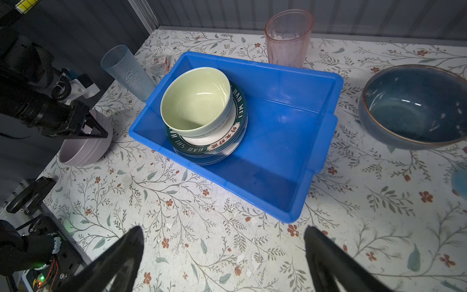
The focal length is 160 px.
From where the picture was taken, the grey-blue bowl @ (412, 106) is about 30.2 centimeters away.
For the plastic bin @ (268, 171), the width is 23.7 centimeters.
